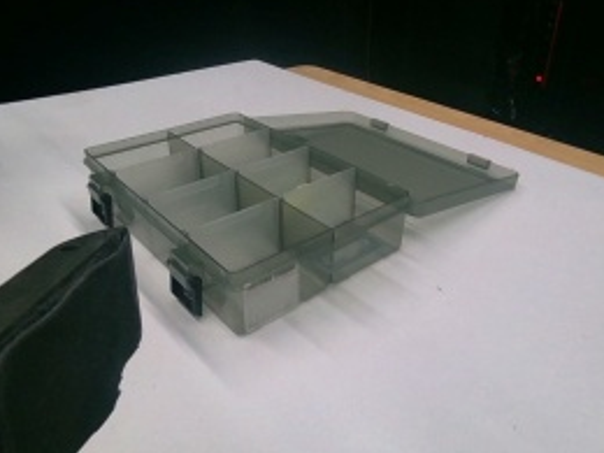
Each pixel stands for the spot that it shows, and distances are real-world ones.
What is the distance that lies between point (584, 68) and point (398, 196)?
1.74m

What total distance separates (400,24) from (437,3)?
4.95 inches

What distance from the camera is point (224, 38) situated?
1.14 metres

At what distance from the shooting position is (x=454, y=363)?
0.808 feet

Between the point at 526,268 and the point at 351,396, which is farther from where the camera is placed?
the point at 526,268

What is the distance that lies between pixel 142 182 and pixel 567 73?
1850 mm

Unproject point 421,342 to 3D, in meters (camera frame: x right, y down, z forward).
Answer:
(0.062, 0.060, 0.259)

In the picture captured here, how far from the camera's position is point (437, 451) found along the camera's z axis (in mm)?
207

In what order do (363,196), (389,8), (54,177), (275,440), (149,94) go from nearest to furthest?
1. (275,440)
2. (363,196)
3. (54,177)
4. (149,94)
5. (389,8)

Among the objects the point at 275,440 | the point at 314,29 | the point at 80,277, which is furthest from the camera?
the point at 314,29

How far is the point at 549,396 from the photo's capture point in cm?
22.8

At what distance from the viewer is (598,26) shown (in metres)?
1.61

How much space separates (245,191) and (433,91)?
139.9 cm

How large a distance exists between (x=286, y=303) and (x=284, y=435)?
0.07 metres

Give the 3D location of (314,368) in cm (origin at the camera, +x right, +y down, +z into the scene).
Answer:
(0.7, 6.8, 24.7)

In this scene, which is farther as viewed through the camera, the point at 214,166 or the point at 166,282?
the point at 214,166

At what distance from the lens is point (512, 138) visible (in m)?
0.55

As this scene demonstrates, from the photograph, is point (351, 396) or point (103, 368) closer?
point (103, 368)

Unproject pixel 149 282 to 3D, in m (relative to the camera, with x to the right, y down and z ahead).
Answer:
(-0.089, 0.032, 0.303)

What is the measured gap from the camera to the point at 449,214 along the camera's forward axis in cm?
36.7

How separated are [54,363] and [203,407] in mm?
173

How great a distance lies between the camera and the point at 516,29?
172.3cm

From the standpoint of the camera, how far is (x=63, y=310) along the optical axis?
6.8 cm
